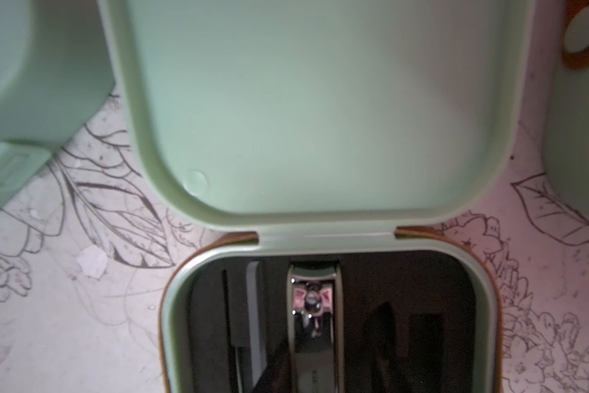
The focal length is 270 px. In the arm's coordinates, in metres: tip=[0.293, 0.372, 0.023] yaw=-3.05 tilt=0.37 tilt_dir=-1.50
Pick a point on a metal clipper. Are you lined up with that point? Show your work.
Metal clipper: at (315, 366)
Going straight down, the gripper lands at: (333, 360)
Error right in the picture ≈ -0.006 m
Error up in the picture ≈ 0.003 m
Picture right, in the arm's axes = (cos(yaw), sin(yaw)) = (cos(-3.05), sin(-3.05)) = (-0.996, -0.091)
Picture up, in the arm's axes = (-sin(yaw), cos(yaw)) = (0.091, -0.996)
Move = error right * picture right + error up * picture up = -0.006 * (-0.996, -0.091) + 0.003 * (0.091, -0.996) = (0.006, -0.002) m
Goal = tip + move = (0.293, 0.372) + (0.006, -0.002) = (0.299, 0.370) m
Distance to move = sqrt(0.006^2 + (-0.002)^2) = 0.006 m
Lined up (within 0.02 m)? 0.006 < 0.02, so yes
